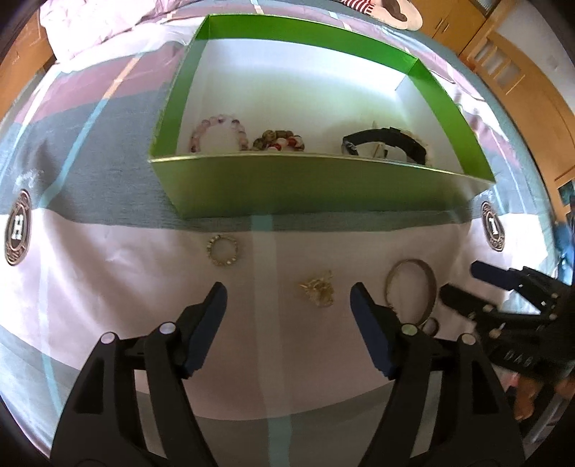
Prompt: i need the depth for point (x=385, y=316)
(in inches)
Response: 3.2 in

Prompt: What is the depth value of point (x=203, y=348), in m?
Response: 0.074 m

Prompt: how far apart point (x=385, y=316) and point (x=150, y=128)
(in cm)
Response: 22.7 cm

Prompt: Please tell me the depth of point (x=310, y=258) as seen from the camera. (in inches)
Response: 6.1 in

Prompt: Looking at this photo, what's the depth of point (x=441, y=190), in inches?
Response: 5.8 in

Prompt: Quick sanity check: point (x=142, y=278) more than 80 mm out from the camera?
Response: Yes

